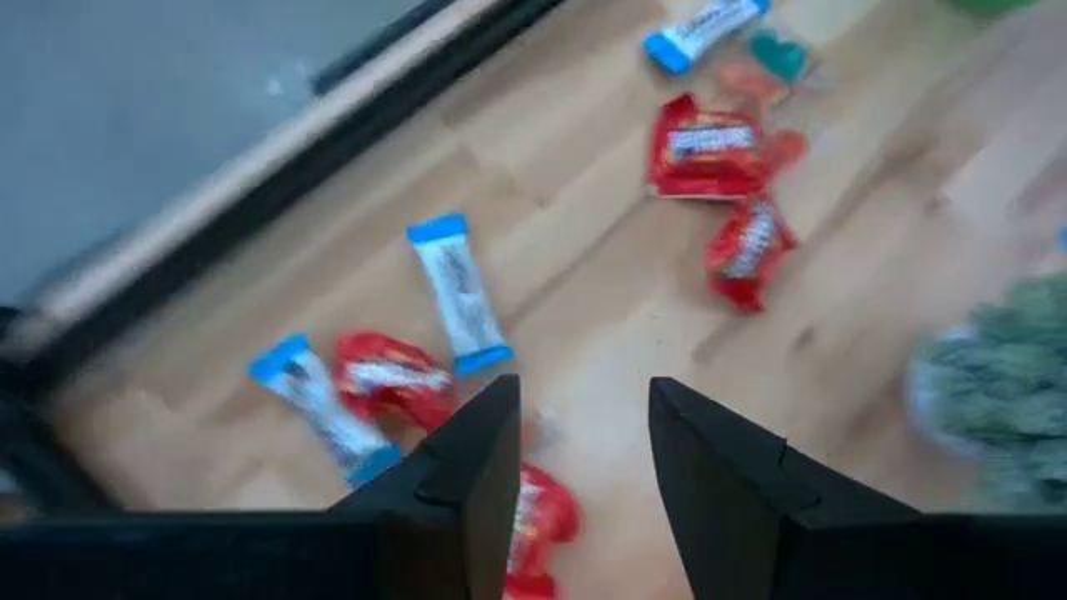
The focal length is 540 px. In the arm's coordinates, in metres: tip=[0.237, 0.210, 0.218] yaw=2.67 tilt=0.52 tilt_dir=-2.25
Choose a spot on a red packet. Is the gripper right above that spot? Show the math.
Red packet: pixel (751, 247)
Spot straight below the gripper: (514, 393)
Error right in the image ≈ 0.142 m
Error up in the image ≈ 0.088 m
Image right, in the arm's axes = (cos(yaw), sin(yaw)) = (cos(2.67), sin(2.67)) = (-0.891, 0.454)
Image up, in the arm's axes = (-sin(yaw), cos(yaw)) = (-0.454, -0.891)
Move = error right × image right + error up × image up = 0.142 × (-0.891, 0.454) + 0.088 × (-0.454, -0.891) = (-0.166, -0.014) m
Target = tip + move = (0.237, 0.210) + (-0.166, -0.014) = (0.071, 0.196) m
Length of the move = √((-0.166)² + (-0.014)²) = 0.167 m
Lined up (within 0.02 m)? 0.167 ≥ 0.02, so no
